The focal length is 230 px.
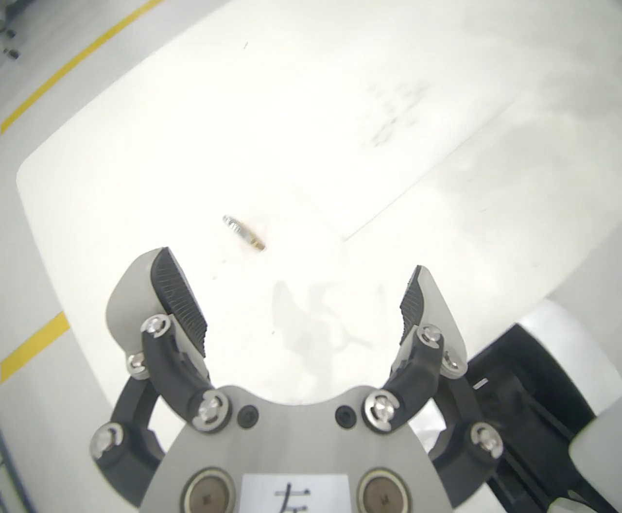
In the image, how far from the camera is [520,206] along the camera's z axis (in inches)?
10.33

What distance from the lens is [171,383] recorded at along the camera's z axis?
6.3 centimetres

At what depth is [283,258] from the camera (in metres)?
0.279

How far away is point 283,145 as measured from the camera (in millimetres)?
293

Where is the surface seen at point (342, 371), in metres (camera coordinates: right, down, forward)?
(0.046, 0.132, 0.263)

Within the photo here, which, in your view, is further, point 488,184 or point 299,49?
point 299,49

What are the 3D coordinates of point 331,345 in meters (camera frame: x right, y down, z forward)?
(0.034, 0.102, 0.266)

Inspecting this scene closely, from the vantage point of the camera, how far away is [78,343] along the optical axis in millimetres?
291

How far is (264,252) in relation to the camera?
282 millimetres

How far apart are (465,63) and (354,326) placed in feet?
1.210

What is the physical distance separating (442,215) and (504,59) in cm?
24.3

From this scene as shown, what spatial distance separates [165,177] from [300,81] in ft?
0.719

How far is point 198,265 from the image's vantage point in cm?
28.7

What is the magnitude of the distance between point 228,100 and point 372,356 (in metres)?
0.376

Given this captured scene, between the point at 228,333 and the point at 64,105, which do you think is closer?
the point at 228,333

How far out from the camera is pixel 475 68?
0.281 m

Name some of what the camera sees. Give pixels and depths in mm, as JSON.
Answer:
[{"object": "table", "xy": [340, 73], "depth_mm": 296}, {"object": "lock", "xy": [243, 233], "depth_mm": 256}]
